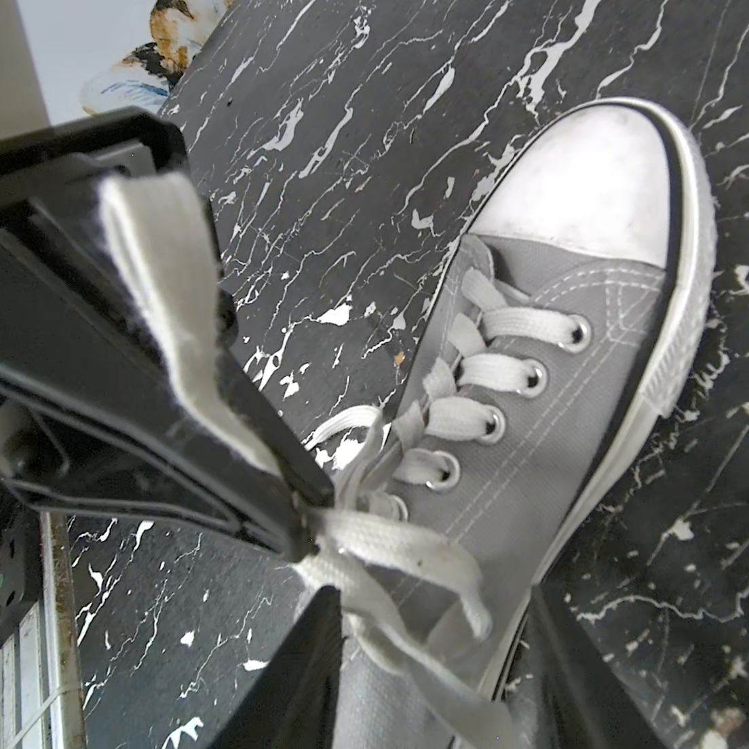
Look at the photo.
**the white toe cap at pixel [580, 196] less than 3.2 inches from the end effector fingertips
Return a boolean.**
False

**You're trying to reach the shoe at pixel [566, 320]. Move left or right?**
right

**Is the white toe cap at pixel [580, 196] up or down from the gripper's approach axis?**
up

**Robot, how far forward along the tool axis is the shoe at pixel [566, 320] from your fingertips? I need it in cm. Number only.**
5.1

